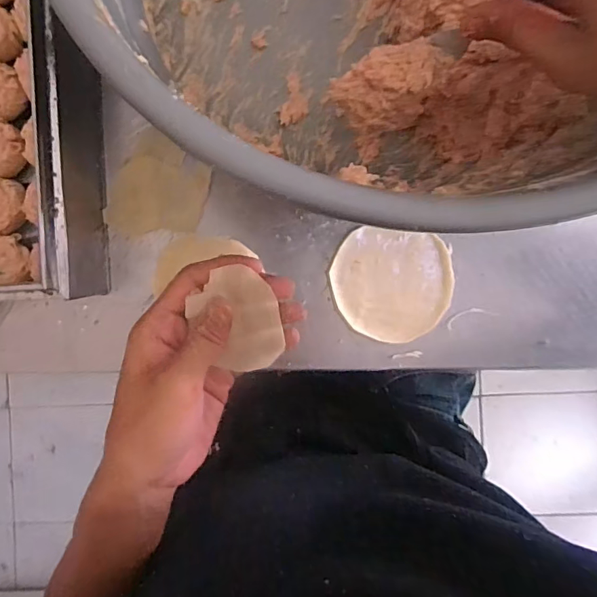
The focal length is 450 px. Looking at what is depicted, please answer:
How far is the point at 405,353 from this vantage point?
14.12 inches

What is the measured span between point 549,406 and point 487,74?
118.0 cm

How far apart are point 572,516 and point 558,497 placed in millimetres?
96

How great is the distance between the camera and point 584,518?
136.5 centimetres

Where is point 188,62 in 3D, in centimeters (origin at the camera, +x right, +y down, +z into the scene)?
(-8.0, -17.1, 30.1)

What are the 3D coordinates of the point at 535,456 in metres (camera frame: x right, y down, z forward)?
(0.582, 0.393, 1.288)

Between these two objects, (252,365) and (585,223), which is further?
(585,223)

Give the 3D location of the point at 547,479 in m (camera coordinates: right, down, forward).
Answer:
(0.618, 0.454, 1.310)

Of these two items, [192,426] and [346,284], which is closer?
[192,426]

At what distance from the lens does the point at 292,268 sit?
1.129 feet

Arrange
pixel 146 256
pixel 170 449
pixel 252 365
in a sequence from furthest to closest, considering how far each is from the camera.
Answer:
pixel 146 256
pixel 252 365
pixel 170 449

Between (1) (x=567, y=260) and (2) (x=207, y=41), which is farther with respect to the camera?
(1) (x=567, y=260)

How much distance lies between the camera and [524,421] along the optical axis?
4.161 feet

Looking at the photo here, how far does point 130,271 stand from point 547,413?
124.4cm

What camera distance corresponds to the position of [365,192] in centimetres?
17.7

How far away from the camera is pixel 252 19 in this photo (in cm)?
31.8

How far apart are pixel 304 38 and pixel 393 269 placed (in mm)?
185

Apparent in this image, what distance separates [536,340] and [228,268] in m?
0.245

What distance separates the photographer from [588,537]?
1353 millimetres

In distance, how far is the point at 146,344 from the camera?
25.9 centimetres

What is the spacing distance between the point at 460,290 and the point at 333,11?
0.756 feet

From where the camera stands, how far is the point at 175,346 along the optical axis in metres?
0.268

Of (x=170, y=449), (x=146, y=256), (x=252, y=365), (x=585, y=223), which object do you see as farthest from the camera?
(x=585, y=223)
